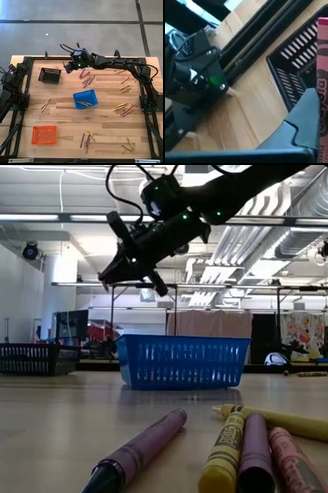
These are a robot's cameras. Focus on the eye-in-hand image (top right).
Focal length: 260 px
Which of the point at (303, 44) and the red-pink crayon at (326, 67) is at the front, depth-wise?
red-pink crayon at (326, 67)
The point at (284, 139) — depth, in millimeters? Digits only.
66
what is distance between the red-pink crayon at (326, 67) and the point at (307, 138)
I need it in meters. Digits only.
0.038
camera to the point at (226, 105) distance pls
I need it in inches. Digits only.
17.9
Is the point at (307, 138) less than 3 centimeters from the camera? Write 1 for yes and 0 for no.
0
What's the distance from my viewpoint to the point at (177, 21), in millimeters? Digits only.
815
